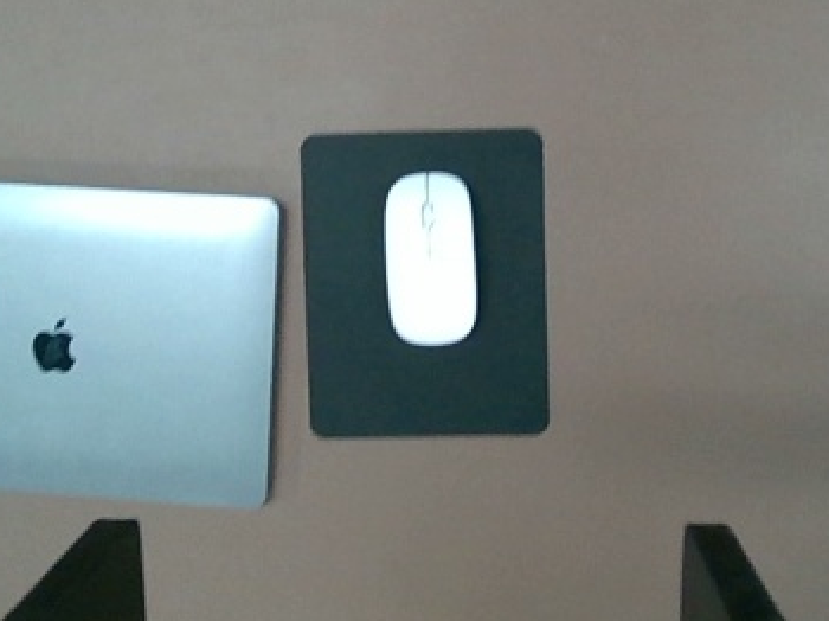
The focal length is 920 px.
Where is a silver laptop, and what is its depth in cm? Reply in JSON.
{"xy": [43, 337], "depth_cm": 62.5}
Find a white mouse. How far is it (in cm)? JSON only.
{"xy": [427, 214], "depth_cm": 60.2}
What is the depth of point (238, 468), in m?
0.63
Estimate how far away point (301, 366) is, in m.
0.63
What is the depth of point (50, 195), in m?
0.62
